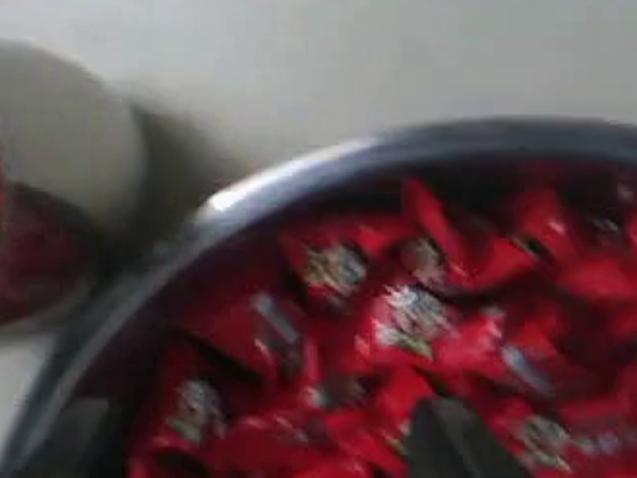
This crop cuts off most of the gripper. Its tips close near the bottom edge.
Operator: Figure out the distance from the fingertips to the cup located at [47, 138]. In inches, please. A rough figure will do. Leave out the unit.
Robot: 3
